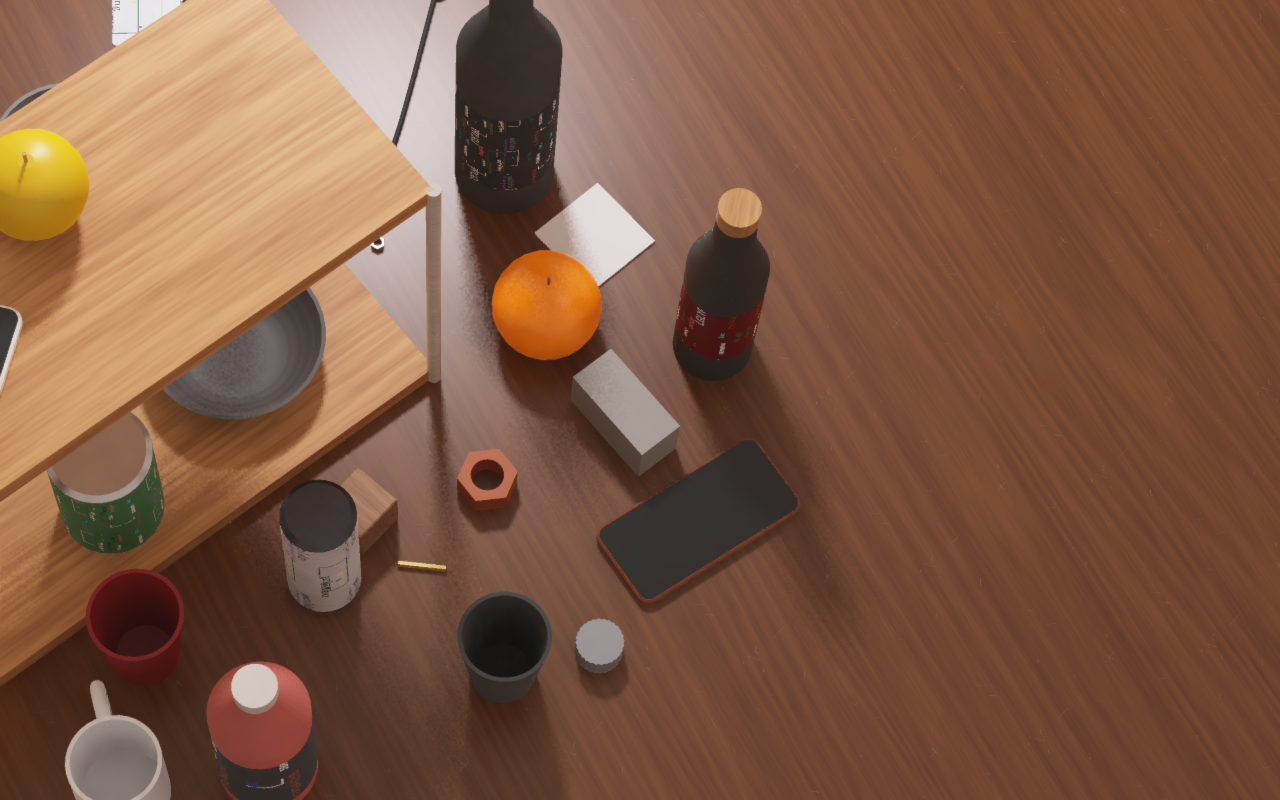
the nut at column 485, row 463 depth	2.27 metres
the spot at pixel column 229, row 350 depth (from camera)	2.28 metres
farther object (the block at column 624, row 412 | the spot at pixel column 0, row 147)	the block at column 624, row 412
the bottle at column 723, row 291 distance to camera	2.18 metres
the spot at pixel column 835, row 115 depth estimate	2.41 metres
